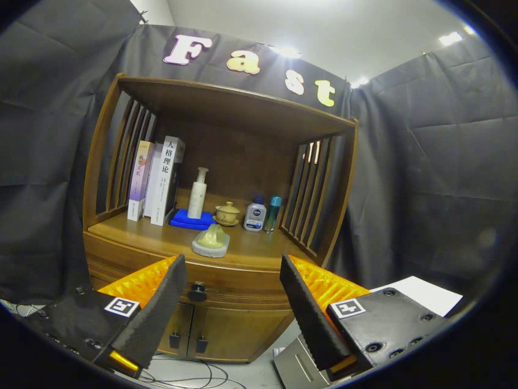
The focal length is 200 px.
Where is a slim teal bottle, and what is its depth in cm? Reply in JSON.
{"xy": [274, 206], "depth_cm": 62.8}
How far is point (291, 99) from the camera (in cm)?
130.1
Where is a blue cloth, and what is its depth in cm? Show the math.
Pixel: (181, 221)
Endpoints: (173, 217), (215, 222)
Apparent size = √((215 − 173)² + (222 − 217)²) = 42 px
Physical size ≈ 11.8 cm
Depth = focal length × physical size / apparent size = 200 × 11.8 / 42 = 56.2 cm
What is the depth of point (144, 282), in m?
0.09
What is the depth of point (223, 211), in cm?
60.9
